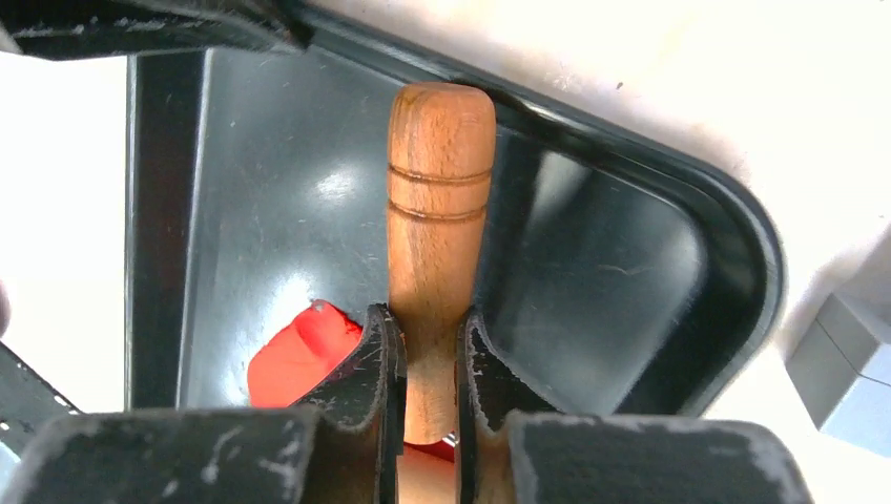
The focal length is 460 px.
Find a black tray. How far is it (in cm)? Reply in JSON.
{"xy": [629, 284], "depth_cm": 15.5}
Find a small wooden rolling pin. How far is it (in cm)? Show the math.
Position in the image: (440, 149)
Edge pixels: (436, 441), (442, 83)
Size in the image = √((442 − 436)² + (441 − 83)²) = 358 px
Real size ≈ 9.7 cm
Distance from the camera = focal length × real size / size in the image = 460 × 9.7 / 358 = 12.5 cm
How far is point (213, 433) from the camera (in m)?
0.03
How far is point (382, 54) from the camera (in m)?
0.16
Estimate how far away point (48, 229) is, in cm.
28.2
